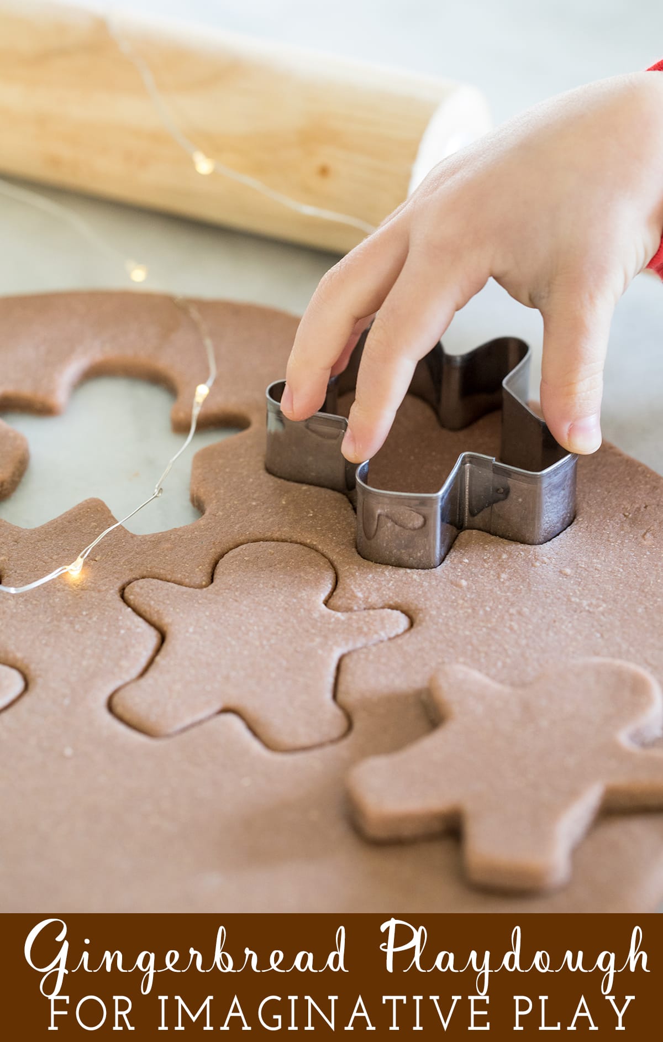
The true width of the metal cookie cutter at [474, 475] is 7.7 centimetres.
